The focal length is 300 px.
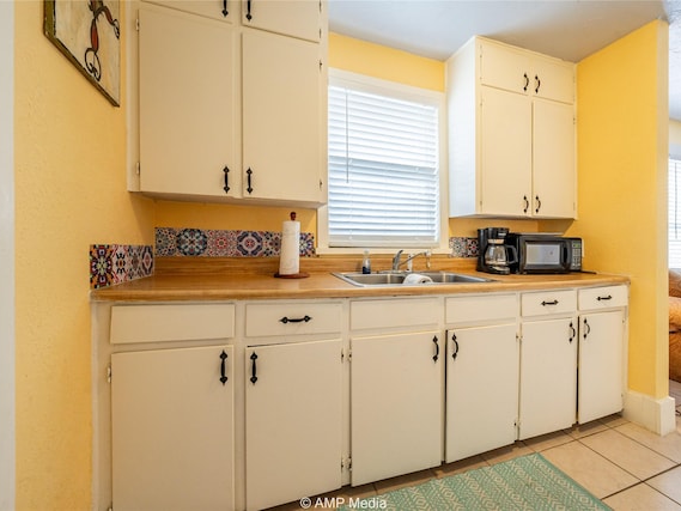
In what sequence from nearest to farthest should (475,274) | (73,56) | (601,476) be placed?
(73,56), (601,476), (475,274)

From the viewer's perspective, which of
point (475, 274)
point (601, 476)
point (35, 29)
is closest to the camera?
point (35, 29)

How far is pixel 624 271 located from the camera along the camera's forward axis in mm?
1961

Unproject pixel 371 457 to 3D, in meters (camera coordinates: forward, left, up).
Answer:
(1.34, -0.14, -0.89)

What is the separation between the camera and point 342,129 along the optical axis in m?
2.06

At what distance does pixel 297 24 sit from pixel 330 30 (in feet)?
1.65

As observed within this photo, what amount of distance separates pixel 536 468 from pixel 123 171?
2390 millimetres

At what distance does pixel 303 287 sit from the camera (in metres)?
1.28

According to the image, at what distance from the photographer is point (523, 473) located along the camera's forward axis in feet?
4.74

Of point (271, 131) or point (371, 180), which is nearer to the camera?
point (271, 131)

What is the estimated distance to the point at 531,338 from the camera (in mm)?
1610

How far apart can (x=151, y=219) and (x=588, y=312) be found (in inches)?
101

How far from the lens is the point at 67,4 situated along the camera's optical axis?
90 cm

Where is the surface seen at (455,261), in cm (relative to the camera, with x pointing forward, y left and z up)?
(228, -87, -4)

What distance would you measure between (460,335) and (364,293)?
0.55 meters

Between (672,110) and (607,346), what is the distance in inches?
128

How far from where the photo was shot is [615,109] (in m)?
2.01

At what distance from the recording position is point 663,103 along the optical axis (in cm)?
180

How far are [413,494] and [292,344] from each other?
0.87 metres

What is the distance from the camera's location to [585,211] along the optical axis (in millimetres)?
2202

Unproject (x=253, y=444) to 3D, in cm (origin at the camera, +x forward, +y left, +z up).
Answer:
(120, 34, -74)

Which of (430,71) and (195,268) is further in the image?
(430,71)

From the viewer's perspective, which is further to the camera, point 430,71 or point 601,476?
point 430,71
